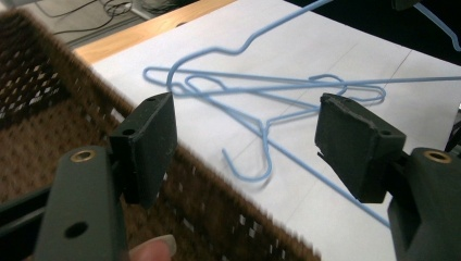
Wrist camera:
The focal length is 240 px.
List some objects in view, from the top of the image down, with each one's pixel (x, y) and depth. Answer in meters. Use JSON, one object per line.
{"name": "white paper sheet", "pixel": [312, 44], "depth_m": 0.476}
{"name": "brown wicker basket", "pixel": [52, 104], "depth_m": 0.326}

